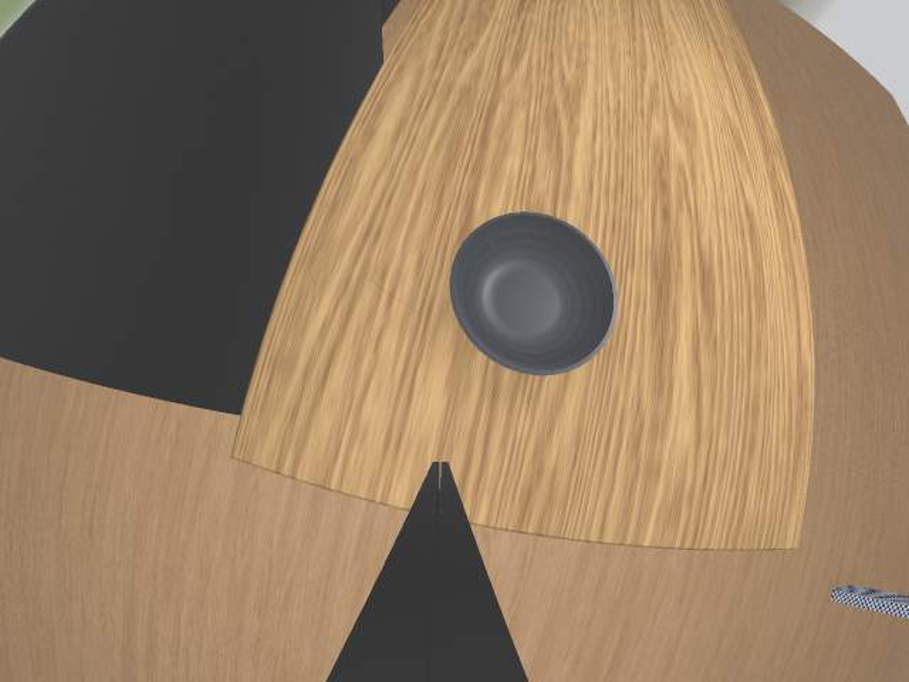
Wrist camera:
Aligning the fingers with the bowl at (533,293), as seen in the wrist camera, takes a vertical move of 0.05 m up.
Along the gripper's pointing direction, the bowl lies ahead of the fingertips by 0.18 m.
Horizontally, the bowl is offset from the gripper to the right.
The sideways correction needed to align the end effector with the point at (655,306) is 0.18 m to the right.
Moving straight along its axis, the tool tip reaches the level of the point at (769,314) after 0.20 m.
